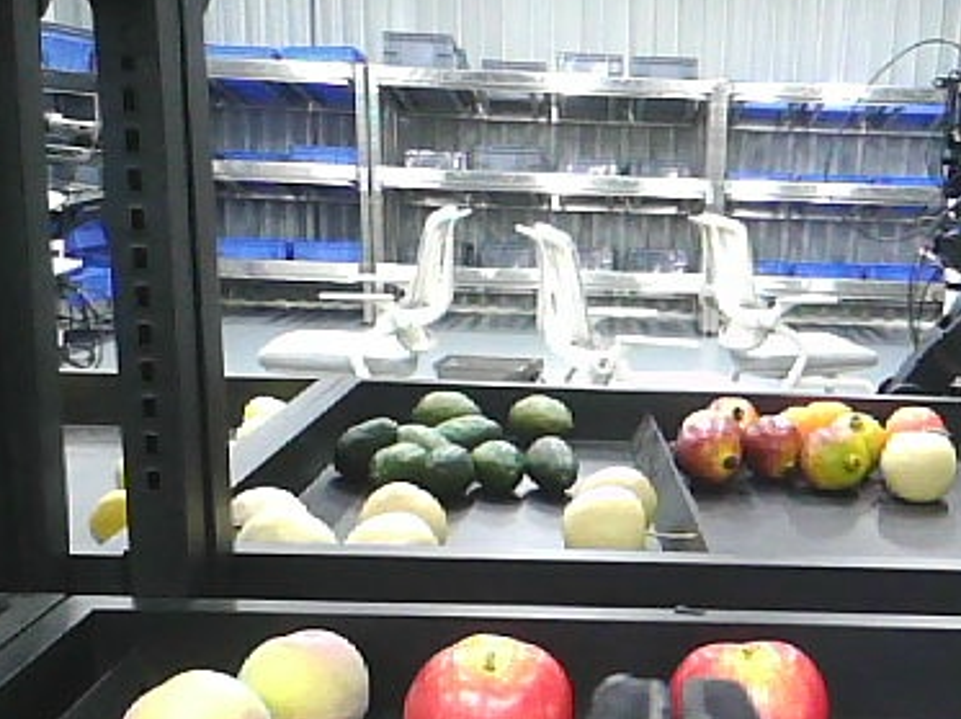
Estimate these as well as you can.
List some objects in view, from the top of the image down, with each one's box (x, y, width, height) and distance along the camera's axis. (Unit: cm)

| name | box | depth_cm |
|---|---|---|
| red apple | [672, 410, 73, 74] | 139.9 |
| red apple | [742, 415, 59, 64] | 144.0 |
| pale yellow fruit | [879, 430, 79, 73] | 137.5 |
| pale yellow fruit | [572, 464, 85, 59] | 117.2 |
| pale yellow fruit | [358, 482, 90, 59] | 109.9 |
| pale yellow fruit | [562, 484, 85, 65] | 108.6 |
| pale yellow fruit | [88, 487, 41, 57] | 112.9 |
| pale yellow fruit | [234, 508, 104, 36] | 99.4 |
| pale yellow fruit | [345, 510, 96, 36] | 101.3 |

